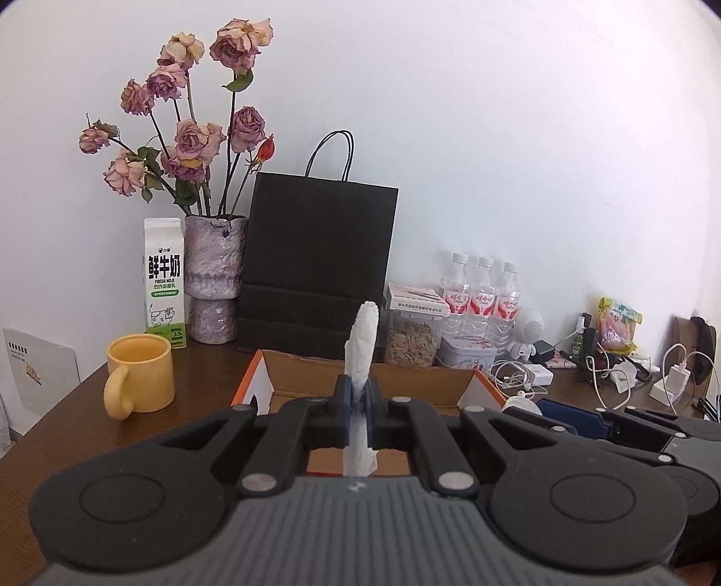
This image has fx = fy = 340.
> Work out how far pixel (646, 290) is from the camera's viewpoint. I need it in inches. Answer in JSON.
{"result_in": 30.1}
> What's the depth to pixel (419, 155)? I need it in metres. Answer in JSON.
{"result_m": 0.644}
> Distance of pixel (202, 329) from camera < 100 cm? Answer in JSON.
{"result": true}
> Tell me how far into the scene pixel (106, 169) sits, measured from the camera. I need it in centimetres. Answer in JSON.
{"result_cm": 59.3}
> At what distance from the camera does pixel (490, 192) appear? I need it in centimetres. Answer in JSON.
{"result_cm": 67.2}
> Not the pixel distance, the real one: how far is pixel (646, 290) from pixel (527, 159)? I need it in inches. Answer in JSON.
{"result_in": 23.6}
